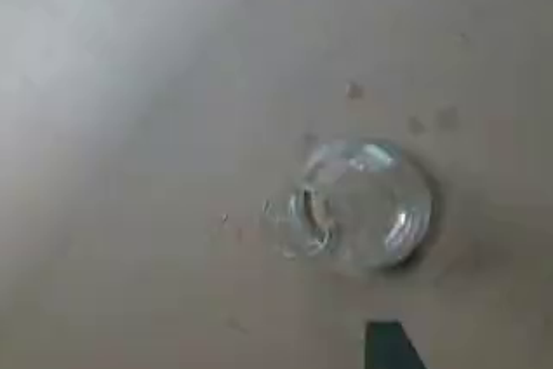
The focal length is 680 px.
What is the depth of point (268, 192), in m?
0.47
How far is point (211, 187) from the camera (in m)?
0.49
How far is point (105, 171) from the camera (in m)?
0.53
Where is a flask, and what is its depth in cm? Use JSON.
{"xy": [355, 202], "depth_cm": 44.6}
